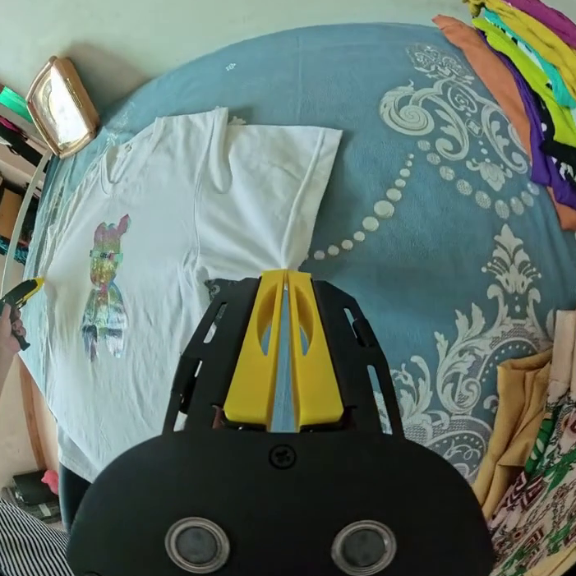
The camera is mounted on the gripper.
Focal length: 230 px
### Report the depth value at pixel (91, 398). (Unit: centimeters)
30.8 centimeters

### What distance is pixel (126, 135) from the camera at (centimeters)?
41.1 centimeters

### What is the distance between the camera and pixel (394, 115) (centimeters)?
22.5 centimeters

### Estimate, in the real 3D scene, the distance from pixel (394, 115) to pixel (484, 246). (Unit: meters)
0.193 meters

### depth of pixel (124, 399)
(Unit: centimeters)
27.8 centimeters

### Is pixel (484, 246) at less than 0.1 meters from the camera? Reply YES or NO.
NO

